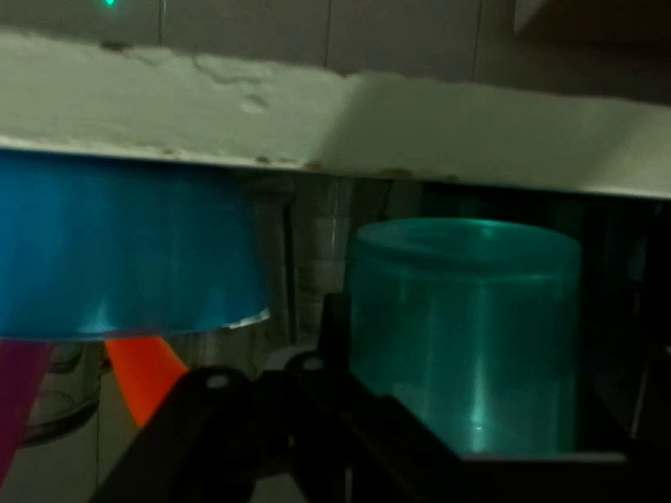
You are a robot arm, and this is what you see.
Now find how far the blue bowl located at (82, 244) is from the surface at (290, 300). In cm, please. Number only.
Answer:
17.0
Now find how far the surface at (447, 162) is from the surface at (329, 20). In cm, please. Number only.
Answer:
29.3
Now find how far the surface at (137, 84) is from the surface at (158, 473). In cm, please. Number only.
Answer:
6.9
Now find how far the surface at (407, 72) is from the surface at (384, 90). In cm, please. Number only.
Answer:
29.8
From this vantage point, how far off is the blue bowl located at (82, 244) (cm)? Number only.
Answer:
15.9
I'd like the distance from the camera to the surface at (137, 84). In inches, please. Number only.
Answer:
4.3
